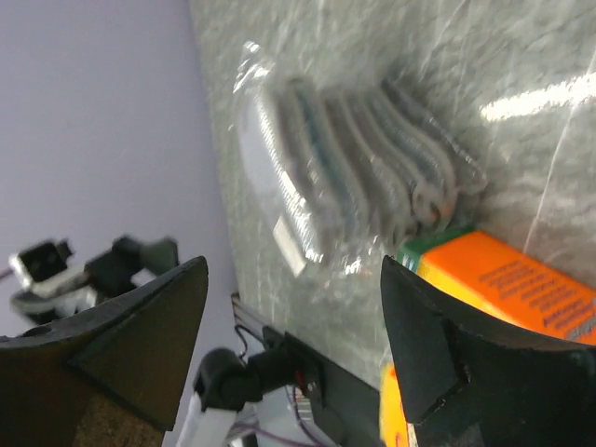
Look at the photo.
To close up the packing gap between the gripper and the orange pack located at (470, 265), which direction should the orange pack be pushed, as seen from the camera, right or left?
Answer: left
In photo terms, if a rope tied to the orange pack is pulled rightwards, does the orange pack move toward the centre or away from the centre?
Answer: away from the centre
